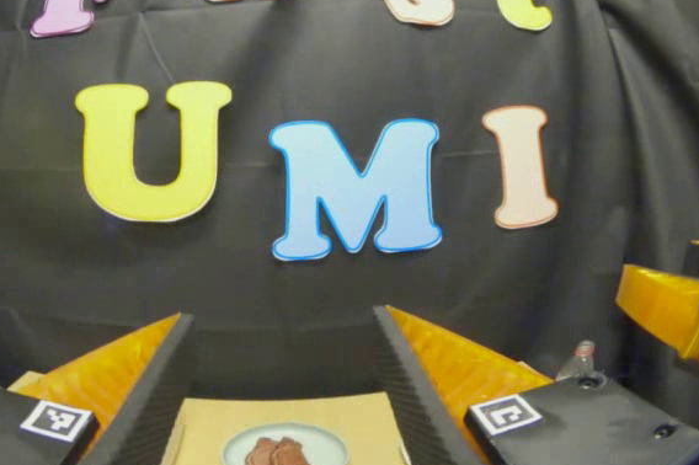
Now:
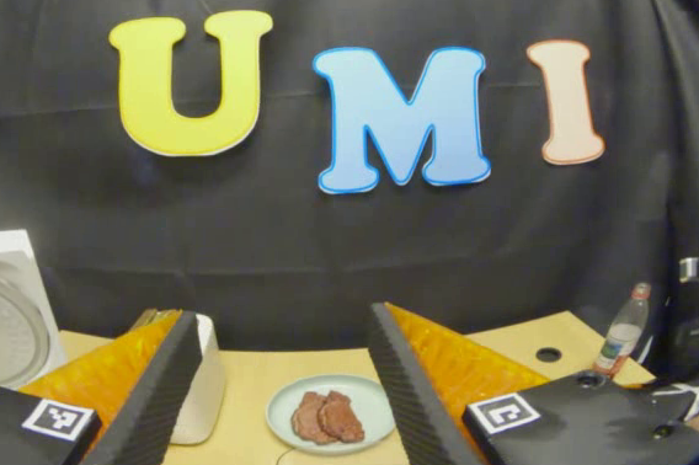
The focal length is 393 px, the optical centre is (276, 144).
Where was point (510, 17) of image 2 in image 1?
[467, 84]
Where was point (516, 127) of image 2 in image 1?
[468, 194]
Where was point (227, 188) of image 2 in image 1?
[186, 252]
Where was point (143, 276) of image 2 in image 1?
[106, 328]
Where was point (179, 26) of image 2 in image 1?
[142, 94]
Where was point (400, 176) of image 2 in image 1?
[352, 244]
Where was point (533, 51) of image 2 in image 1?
[488, 118]
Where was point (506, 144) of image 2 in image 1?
[458, 211]
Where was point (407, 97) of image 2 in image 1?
[360, 170]
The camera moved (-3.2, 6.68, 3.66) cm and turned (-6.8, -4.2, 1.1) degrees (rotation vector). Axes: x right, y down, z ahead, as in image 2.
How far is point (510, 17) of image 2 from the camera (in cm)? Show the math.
Match in image 1: (467, 84)
Lens distortion: too large to triangulate
Depth ≈ 75.9 cm
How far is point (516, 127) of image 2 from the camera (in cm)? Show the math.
Match in image 1: (468, 194)
Lens distortion: too large to triangulate
Depth ≈ 76.1 cm
